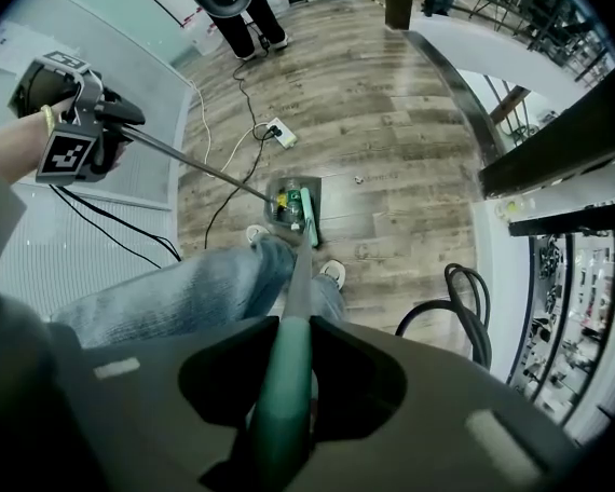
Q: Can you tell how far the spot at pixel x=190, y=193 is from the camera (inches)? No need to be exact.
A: 38
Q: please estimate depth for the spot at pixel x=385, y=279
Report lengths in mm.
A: 700
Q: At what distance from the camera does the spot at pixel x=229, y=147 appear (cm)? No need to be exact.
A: 89
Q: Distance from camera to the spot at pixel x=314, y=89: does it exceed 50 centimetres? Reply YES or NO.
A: YES
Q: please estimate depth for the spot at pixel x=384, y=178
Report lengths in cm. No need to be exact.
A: 69
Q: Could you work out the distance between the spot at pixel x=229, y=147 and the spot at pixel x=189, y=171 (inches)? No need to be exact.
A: 16
